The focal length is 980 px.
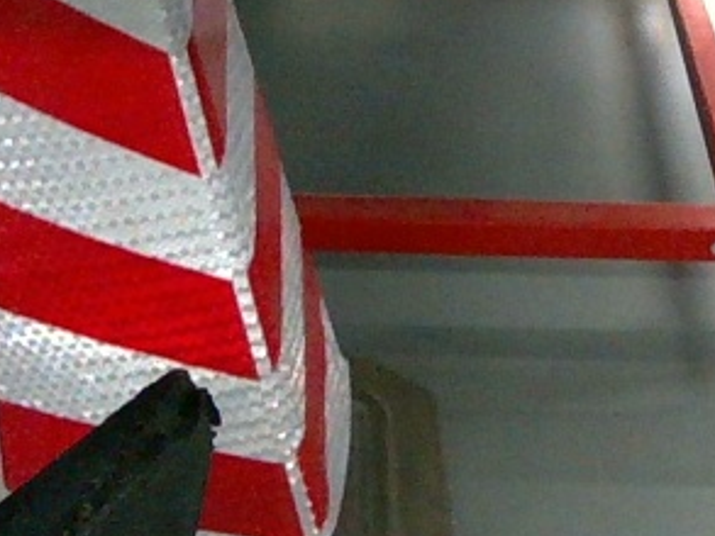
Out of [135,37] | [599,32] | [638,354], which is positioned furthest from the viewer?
[599,32]

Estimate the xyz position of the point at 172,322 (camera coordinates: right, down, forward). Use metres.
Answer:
(-0.100, 0.029, 0.569)

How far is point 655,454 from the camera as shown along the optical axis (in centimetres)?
81.9

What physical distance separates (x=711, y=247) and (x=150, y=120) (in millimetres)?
527

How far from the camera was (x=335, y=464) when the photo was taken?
0.70 meters

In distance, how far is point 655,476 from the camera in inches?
31.62

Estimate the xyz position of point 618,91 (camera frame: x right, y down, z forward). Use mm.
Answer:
(366, -248, 1324)

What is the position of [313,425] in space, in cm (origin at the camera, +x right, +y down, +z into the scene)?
(-2.6, 10.1, 65.8)

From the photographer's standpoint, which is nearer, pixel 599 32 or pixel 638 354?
pixel 638 354

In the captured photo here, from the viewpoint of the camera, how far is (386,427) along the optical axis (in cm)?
83.1

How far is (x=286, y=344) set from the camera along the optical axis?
2.028 feet

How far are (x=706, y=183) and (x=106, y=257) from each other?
2.575ft

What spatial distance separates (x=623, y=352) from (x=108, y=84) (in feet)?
1.92

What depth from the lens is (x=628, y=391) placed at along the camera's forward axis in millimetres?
880

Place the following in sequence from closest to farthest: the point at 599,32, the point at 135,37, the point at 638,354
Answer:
the point at 135,37
the point at 638,354
the point at 599,32

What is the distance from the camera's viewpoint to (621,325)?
0.95 meters

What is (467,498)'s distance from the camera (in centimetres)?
80.7

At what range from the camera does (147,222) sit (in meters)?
0.54

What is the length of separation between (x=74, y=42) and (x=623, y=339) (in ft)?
2.03

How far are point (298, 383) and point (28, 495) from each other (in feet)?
1.80

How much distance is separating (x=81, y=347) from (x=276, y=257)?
119mm

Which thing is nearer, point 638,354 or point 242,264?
point 242,264
